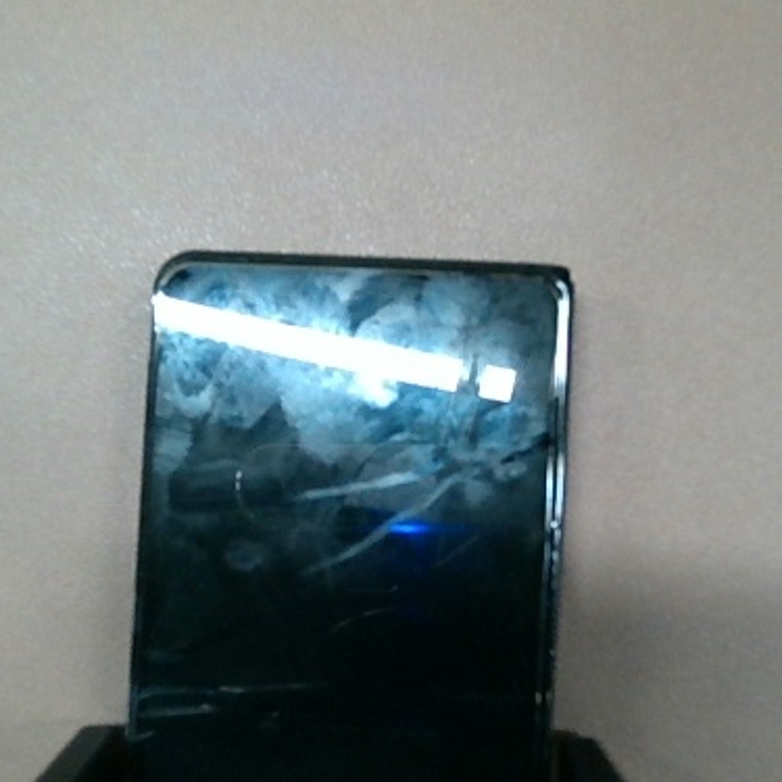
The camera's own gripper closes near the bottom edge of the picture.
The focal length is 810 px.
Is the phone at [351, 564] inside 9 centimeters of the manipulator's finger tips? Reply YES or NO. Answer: YES
